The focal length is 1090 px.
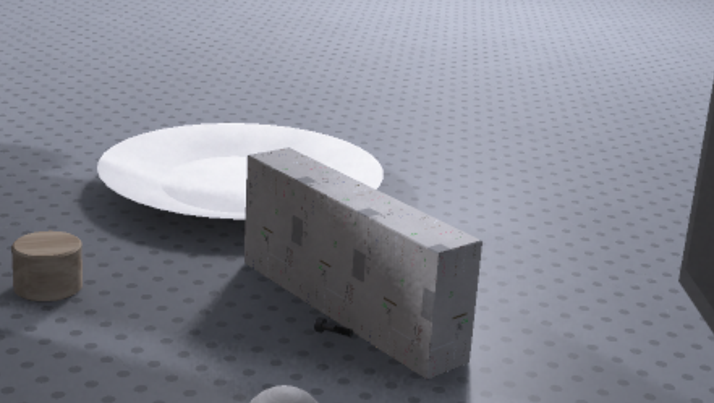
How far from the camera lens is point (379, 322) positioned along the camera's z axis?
677mm

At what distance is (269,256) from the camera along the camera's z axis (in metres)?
0.761

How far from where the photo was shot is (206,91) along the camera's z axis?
1198mm

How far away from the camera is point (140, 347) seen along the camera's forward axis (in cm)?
67.0

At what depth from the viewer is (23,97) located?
1.133 metres

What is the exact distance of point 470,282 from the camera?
25.49 inches
